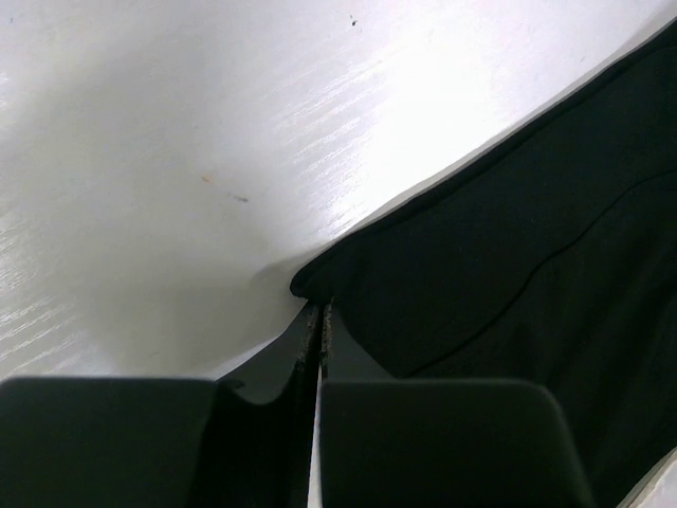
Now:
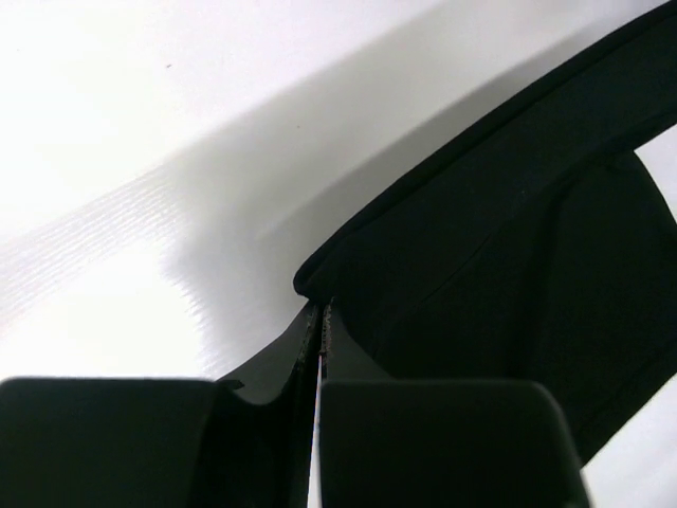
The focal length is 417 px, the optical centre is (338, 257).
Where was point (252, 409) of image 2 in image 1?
on the gripper
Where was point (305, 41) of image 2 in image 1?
out of view
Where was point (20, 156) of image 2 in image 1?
out of view
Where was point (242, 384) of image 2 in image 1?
on the gripper
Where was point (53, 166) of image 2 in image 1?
out of view
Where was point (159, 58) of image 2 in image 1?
out of view
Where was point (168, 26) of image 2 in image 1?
out of view
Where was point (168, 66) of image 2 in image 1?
out of view
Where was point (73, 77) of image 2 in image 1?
out of view
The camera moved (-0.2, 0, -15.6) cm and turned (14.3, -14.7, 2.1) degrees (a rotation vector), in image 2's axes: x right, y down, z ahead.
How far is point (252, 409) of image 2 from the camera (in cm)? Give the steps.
Match in image 1: it moves with the camera, so can't triangulate
Depth by eye ≈ 4.3 cm
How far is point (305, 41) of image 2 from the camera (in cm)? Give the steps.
Match in image 1: out of view, so can't triangulate
Depth by eye ≈ 27.2 cm
